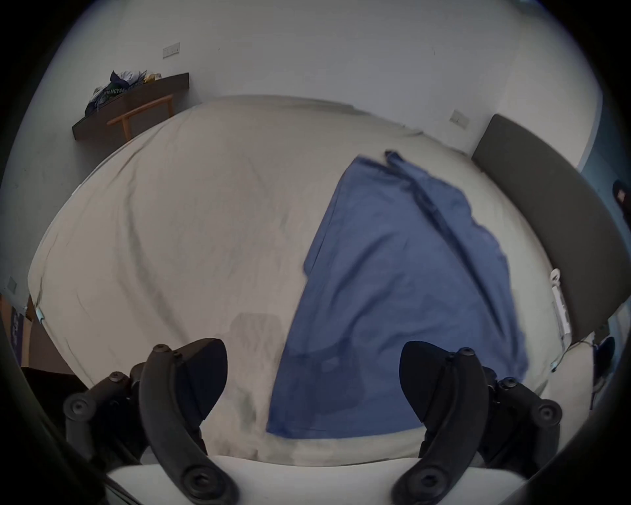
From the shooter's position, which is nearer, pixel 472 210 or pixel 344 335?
pixel 344 335

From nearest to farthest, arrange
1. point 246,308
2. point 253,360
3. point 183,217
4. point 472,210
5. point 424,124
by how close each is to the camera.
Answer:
point 253,360
point 246,308
point 183,217
point 472,210
point 424,124

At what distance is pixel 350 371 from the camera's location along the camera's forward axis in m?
0.163

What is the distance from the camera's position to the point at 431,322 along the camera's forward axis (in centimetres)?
20.2

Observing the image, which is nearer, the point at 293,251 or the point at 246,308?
the point at 246,308

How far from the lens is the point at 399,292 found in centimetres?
22.1

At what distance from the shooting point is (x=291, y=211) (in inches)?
10.63

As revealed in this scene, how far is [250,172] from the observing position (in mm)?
319

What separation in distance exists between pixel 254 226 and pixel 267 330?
0.138 meters

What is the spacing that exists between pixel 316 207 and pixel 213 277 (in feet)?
0.586

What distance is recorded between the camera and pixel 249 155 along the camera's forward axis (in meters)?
0.360

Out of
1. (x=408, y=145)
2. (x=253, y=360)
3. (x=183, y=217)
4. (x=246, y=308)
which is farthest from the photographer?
(x=408, y=145)

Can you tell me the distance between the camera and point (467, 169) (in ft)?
2.478

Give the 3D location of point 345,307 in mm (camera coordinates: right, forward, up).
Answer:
(33, 199, -60)

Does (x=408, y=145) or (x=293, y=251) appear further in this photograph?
(x=408, y=145)

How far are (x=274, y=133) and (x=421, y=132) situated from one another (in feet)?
3.896

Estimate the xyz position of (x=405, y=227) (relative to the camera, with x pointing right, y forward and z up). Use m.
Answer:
(0.152, 0.293, 0.045)

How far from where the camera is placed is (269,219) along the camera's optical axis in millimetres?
254

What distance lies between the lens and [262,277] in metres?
0.202

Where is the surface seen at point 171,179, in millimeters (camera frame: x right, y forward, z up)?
(-283, 278, 145)

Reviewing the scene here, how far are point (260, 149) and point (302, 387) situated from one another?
1.502 feet

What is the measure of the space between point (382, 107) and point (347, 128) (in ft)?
2.272

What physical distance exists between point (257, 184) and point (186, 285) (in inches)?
7.98
